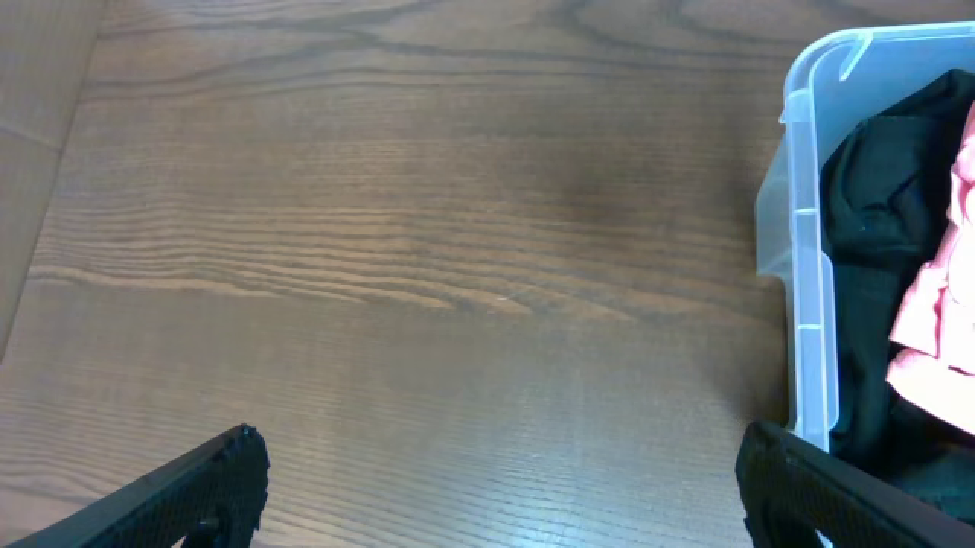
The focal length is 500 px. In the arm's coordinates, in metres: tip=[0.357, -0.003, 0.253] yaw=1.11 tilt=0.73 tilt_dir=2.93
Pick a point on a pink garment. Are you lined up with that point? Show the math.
Pink garment: at (933, 367)
Where the gripper would land if lowered vertically: (568, 414)
Offset right in the image ~ 0.174 m
Offset up in the image ~ 0.025 m
Image right, in the arm's axes = (cos(yaw), sin(yaw)) = (cos(1.11), sin(1.11)) = (0.445, 0.896)
Image up, in the arm's axes = (-sin(yaw), cos(yaw)) = (-0.896, 0.445)
Move = offset right * image right + offset up * image up = 0.174 * (0.445, 0.896) + 0.025 * (-0.896, 0.445) = (0.055, 0.167) m
Target = tip + move = (0.357, -0.003) + (0.055, 0.167) = (0.412, 0.164) m
Length of the move = sqrt(0.055**2 + 0.167**2) = 0.176 m
Lined up (within 0.02 m)? 0.176 >= 0.02, so no
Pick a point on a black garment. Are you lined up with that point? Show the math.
Black garment: at (885, 184)
Where the gripper would land if lowered vertically: (568, 414)
Offset right in the image ~ 0.171 m
Offset up in the image ~ 0.117 m
Image right, in the arm's axes = (cos(yaw), sin(yaw)) = (cos(1.11), sin(1.11)) = (0.445, 0.896)
Image up, in the arm's axes = (-sin(yaw), cos(yaw)) = (-0.896, 0.445)
Move = offset right * image right + offset up * image up = 0.171 * (0.445, 0.896) + 0.117 * (-0.896, 0.445) = (-0.029, 0.205) m
Target = tip + move = (0.357, -0.003) + (-0.029, 0.205) = (0.328, 0.202) m
Length of the move = sqrt((-0.029)**2 + 0.205**2) = 0.207 m
Lined up (within 0.02 m)? 0.207 >= 0.02, so no
